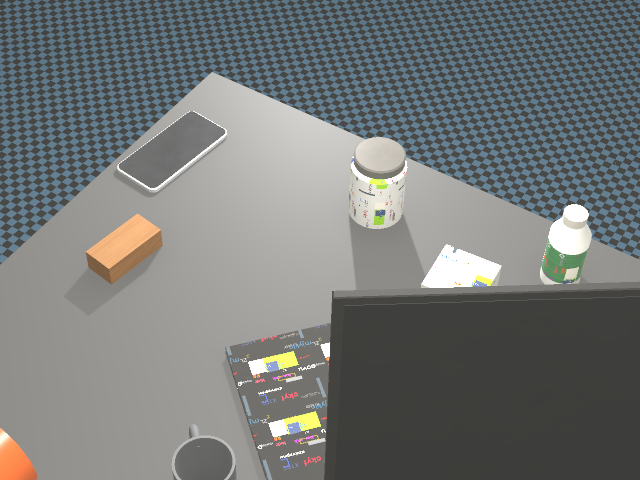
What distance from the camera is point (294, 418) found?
1.37 meters

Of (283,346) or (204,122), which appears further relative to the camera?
(204,122)

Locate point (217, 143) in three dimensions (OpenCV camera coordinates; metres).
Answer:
(-0.146, -0.138, 1.686)

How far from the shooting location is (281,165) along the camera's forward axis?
1.66m

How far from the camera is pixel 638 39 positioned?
3069 mm

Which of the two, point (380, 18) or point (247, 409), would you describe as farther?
point (380, 18)

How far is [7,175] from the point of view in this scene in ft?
8.81

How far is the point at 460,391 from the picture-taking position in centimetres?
99.4

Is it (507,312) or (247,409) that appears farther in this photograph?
(247,409)

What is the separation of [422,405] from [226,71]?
6.716 ft

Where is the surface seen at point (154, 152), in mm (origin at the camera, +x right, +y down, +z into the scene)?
(-233, -123, 1665)

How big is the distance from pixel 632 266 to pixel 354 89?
1.46 m

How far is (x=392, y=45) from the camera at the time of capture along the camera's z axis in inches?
119.37

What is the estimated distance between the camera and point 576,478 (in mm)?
1110

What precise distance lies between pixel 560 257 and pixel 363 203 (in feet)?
0.86

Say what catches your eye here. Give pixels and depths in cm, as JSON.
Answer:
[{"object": "jar", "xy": [377, 183], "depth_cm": 151.6}, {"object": "block", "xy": [124, 248], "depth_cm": 151.2}]

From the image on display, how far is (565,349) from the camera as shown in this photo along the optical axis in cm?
95.8

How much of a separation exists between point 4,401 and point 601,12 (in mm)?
2229
